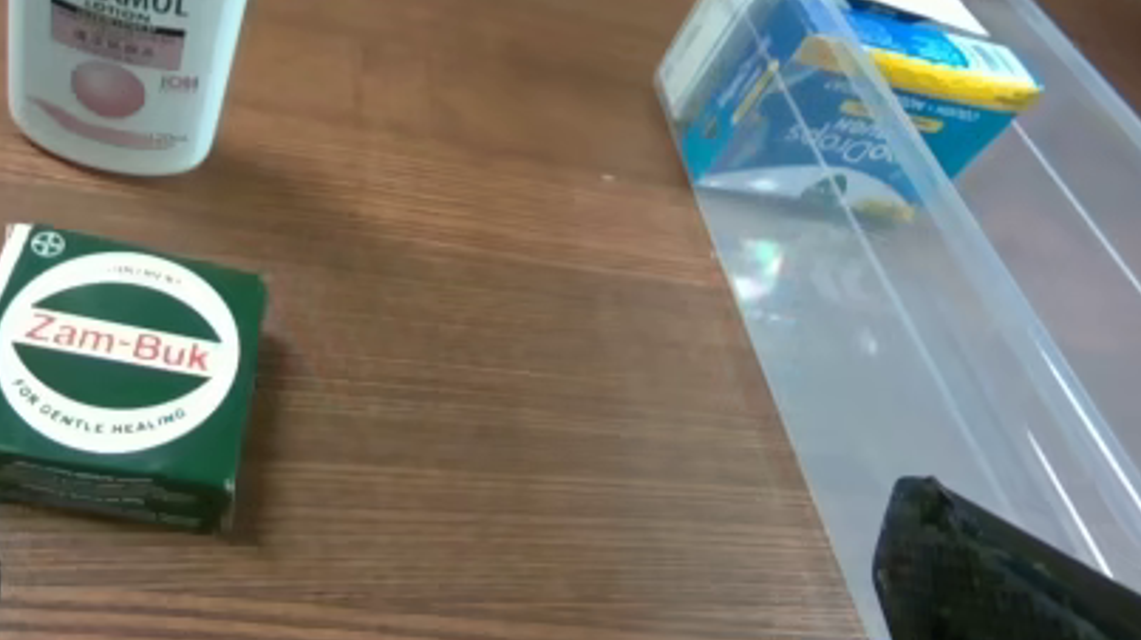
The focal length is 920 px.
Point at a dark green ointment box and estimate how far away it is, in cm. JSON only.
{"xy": [94, 412], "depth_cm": 20.6}
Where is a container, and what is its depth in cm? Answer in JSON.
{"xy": [1046, 346], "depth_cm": 21.8}
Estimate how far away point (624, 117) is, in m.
0.400
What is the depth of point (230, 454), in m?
0.210
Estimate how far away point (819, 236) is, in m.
0.305
